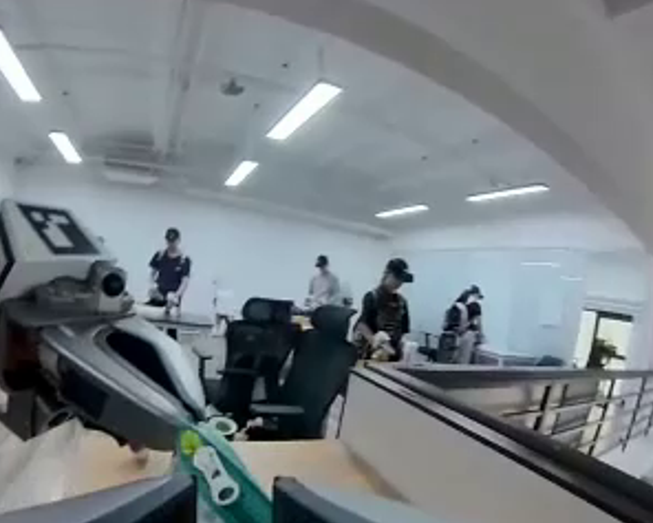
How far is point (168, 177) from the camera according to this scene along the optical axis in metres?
5.266

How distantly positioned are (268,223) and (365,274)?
2093 millimetres

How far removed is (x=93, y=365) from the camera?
0.456 ft

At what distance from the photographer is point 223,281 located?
18.183 feet

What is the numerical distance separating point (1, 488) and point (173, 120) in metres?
4.658

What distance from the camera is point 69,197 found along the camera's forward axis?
4553 mm

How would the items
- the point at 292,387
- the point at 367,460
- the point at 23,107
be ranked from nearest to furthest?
the point at 367,460, the point at 292,387, the point at 23,107

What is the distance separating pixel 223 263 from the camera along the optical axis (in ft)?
18.300

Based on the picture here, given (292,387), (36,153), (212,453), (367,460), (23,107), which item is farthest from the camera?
(36,153)

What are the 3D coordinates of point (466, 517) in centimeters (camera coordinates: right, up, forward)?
(33.2, -51.6, 58.9)

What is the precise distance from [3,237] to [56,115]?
519.9 cm

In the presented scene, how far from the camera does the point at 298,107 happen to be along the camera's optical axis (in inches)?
113.99

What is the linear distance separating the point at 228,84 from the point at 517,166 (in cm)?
425.3

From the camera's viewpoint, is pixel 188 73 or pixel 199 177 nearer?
pixel 188 73

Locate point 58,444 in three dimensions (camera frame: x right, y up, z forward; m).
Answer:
(-1.692, -1.169, 1.469)

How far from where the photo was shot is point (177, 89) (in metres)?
3.542

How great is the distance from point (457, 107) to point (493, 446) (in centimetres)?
407.9

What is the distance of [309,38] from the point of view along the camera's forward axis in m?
2.949

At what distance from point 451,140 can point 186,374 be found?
16.698ft

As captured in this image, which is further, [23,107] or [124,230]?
[124,230]

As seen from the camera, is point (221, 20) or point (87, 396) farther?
point (221, 20)

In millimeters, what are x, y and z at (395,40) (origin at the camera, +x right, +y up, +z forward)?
(282, 796, 1165)

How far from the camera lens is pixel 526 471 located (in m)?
0.531
